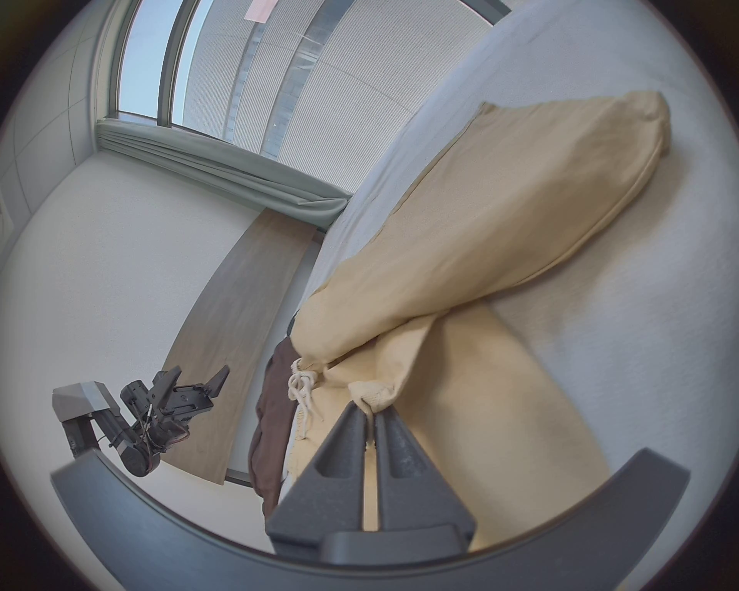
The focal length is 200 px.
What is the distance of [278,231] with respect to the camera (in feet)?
3.693

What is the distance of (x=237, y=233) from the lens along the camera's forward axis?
3.379 feet

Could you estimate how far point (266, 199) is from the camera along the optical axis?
103.7cm

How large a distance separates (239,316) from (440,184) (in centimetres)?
94.6

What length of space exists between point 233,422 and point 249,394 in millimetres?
136

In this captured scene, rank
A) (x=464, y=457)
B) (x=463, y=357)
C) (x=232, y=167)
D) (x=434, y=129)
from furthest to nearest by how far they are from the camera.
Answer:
(x=232, y=167) > (x=434, y=129) > (x=463, y=357) > (x=464, y=457)

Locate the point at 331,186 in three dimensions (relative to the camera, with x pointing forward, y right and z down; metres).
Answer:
(1.059, -0.213, -0.637)

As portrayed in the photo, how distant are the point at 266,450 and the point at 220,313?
28.01 inches

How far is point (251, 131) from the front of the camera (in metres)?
0.893

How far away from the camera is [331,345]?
0.471 ft

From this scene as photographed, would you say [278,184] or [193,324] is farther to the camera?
[278,184]

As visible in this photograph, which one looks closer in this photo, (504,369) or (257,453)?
(504,369)

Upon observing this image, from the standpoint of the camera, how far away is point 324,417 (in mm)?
205

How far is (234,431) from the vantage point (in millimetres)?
598

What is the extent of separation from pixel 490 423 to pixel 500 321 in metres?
0.048

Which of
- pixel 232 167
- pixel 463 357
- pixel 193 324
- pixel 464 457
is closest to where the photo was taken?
pixel 464 457

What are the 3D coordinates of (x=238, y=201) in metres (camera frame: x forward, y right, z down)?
(1.089, -0.857, -0.619)

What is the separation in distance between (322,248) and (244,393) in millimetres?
785

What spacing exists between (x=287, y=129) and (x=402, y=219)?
1189mm

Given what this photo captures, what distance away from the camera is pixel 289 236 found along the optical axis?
1149 mm

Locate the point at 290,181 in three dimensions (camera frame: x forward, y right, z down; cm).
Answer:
(100.8, -44.9, -66.1)

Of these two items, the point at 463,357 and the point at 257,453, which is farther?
the point at 257,453

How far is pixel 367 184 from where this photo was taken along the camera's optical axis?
29.55 inches
